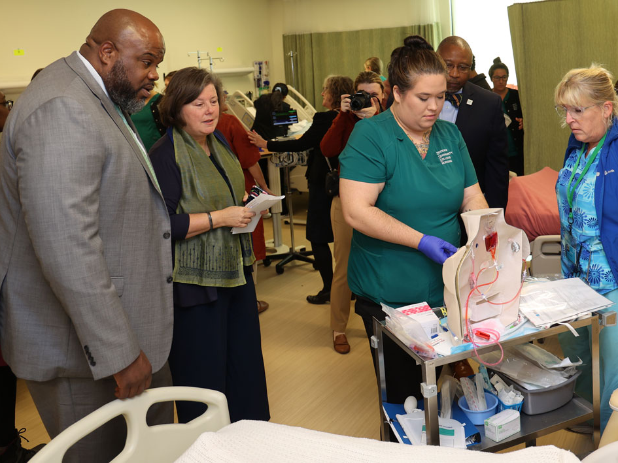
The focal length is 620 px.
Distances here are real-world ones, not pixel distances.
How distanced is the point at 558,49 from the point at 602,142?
2.57 metres

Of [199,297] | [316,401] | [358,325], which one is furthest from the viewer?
[358,325]

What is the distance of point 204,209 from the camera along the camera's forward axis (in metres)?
2.08

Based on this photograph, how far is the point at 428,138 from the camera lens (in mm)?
1970

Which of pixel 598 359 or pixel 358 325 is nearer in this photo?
pixel 598 359

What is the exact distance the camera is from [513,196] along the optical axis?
128 inches

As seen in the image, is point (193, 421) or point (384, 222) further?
point (384, 222)

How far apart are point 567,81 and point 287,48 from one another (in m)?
6.56

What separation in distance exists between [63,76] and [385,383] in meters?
1.35

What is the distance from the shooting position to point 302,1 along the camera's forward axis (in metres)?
7.92

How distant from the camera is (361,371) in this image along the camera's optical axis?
10.3 feet

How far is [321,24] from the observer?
25.8 ft

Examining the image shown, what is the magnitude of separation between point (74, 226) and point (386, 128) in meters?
0.99

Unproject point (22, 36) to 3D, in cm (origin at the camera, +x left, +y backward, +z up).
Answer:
(239, -529, 164)

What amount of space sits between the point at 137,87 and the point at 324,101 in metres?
2.60

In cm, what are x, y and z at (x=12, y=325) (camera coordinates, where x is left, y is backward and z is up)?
(72, -154, -23)

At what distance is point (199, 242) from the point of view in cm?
208

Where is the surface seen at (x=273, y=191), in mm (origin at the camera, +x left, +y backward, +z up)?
(284, -5033, 324)

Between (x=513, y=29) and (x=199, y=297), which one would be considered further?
(x=513, y=29)

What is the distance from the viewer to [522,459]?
126 centimetres

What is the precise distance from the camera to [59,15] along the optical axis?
5621 mm

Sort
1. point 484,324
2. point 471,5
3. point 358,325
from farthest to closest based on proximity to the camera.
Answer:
1. point 471,5
2. point 358,325
3. point 484,324

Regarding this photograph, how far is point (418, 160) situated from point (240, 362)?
1027 millimetres
